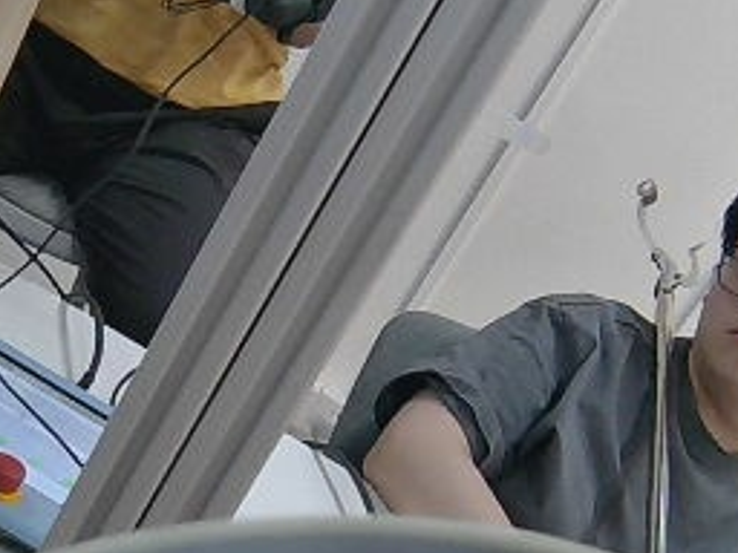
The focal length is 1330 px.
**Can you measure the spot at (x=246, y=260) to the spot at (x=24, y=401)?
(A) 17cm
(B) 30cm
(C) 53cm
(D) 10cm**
C

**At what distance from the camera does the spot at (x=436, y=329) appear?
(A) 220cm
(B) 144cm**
B

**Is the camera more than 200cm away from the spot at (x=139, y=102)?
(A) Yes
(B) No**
B

